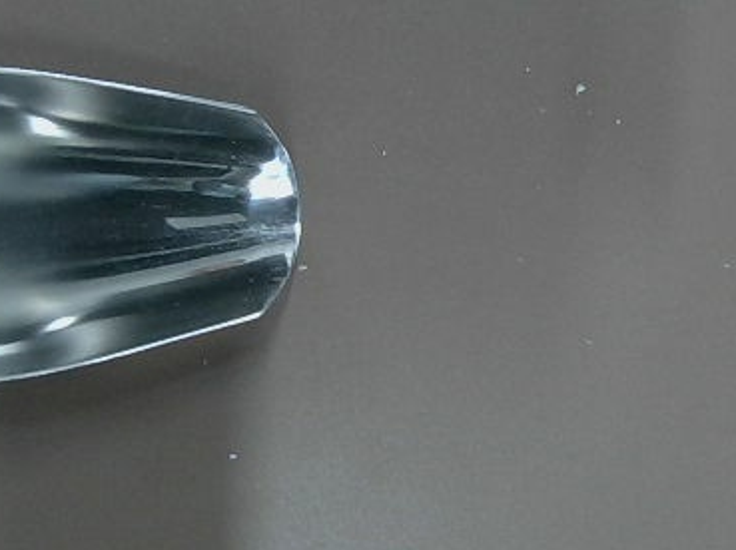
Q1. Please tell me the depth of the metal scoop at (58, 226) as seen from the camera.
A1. 30.5 cm

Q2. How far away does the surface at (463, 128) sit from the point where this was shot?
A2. 32.2 cm

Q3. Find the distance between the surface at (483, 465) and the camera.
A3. 33.4 cm

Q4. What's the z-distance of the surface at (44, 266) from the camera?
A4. 30.5 cm

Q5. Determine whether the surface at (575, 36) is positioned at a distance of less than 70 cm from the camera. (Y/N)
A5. Y

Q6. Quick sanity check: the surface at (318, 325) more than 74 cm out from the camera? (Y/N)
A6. N

